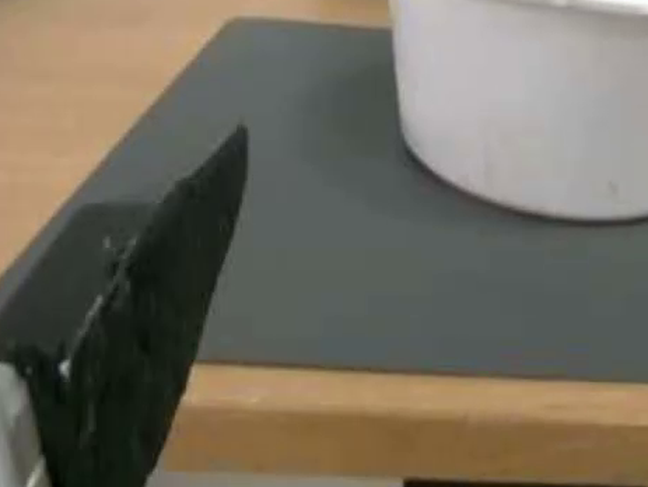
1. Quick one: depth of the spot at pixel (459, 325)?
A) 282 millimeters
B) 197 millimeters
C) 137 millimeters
A) 282 millimeters
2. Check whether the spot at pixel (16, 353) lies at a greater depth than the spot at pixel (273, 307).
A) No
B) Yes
A) No
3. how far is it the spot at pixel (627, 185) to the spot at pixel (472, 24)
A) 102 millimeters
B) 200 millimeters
A) 102 millimeters
